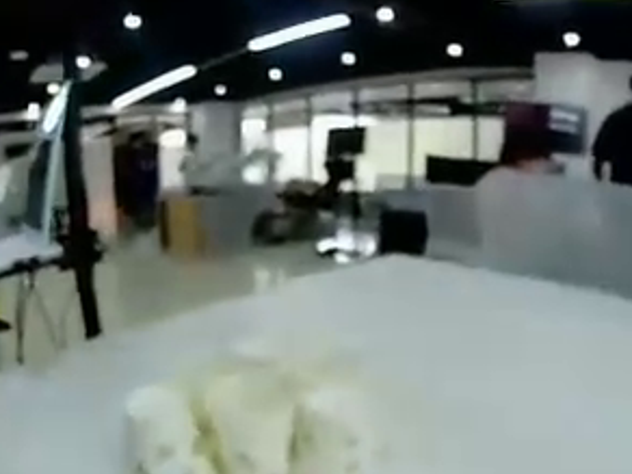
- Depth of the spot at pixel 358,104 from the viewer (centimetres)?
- 558.6 centimetres
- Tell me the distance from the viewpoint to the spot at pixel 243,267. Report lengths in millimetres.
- 4595 millimetres
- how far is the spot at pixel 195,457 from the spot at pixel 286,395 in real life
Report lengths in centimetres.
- 8.0 centimetres
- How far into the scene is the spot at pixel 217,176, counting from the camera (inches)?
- 213.4 inches
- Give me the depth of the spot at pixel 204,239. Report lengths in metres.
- 5.132 metres
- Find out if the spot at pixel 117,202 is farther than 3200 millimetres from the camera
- yes
